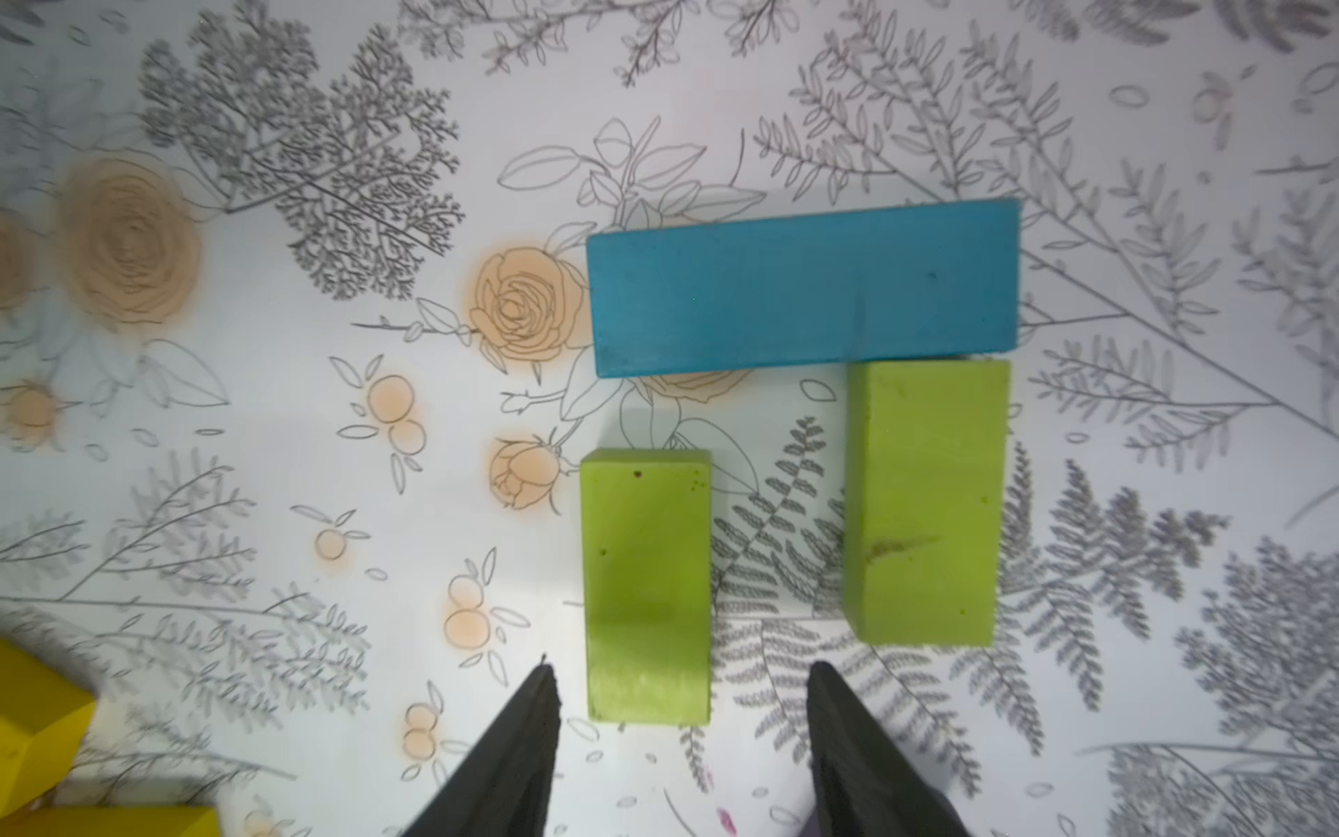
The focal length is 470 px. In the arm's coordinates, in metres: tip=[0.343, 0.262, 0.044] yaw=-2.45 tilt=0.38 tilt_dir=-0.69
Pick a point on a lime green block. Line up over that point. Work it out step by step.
Lime green block: pixel (644, 489)
Where the gripper would land: (682, 651)
Gap right in the image ≈ -0.008 m
Gap up in the image ≈ 0.035 m
Image right, in the arm's axes = (cos(yaw), sin(yaw)) = (cos(-2.45), sin(-2.45)) = (-0.770, -0.638)
Image up, in the arm's axes = (-sin(yaw), cos(yaw)) = (0.638, -0.770)
Move = gap right * image right + gap up * image up = -0.008 * (-0.770, -0.638) + 0.035 * (0.638, -0.770) = (0.028, -0.022) m
New position = tip + move = (0.343, 0.262) + (0.028, -0.022) = (0.371, 0.240) m
Distance to move = sqrt(0.028^2 + (-0.022)^2) = 0.036 m
Already lined up (within 0.02 m)? 0.036 >= 0.02, so no
